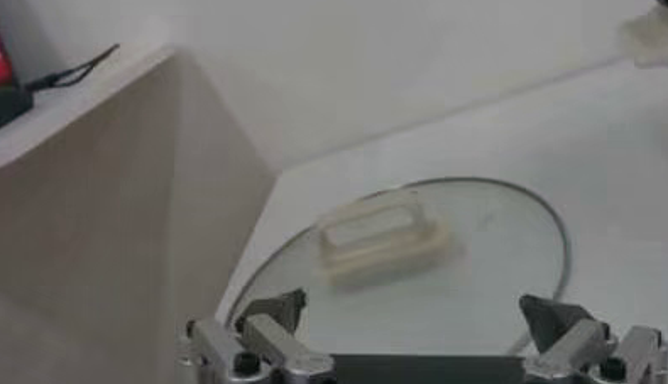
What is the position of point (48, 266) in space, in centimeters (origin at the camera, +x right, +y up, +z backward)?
(-42.6, -11.0, -88.9)

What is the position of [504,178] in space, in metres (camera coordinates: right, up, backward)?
(0.160, 0.013, -0.507)

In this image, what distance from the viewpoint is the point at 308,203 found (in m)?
0.63

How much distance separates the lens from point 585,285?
355 mm

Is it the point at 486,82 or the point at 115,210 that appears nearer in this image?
the point at 486,82

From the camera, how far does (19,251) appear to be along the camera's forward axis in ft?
2.89

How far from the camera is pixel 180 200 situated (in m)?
0.81

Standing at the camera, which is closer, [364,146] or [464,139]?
[464,139]

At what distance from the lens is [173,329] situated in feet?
3.03

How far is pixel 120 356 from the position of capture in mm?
965

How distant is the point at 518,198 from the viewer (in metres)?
0.46

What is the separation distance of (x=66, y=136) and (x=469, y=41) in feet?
1.77

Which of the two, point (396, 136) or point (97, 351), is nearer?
point (396, 136)

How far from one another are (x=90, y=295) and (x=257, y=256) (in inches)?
17.87

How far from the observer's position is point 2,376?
3.354ft

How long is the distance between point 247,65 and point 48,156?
0.31 m

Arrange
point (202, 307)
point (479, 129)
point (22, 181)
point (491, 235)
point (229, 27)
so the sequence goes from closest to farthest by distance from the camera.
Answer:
point (491, 235) → point (479, 129) → point (229, 27) → point (22, 181) → point (202, 307)

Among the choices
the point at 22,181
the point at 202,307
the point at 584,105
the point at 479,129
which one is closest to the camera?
the point at 584,105

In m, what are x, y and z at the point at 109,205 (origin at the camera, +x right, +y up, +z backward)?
(-0.314, -0.018, -0.822)

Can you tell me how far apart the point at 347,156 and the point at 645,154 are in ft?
1.18

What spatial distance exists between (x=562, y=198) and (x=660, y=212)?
0.263ft

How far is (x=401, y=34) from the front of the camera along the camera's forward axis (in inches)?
25.69

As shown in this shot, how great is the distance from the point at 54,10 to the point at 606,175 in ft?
2.14
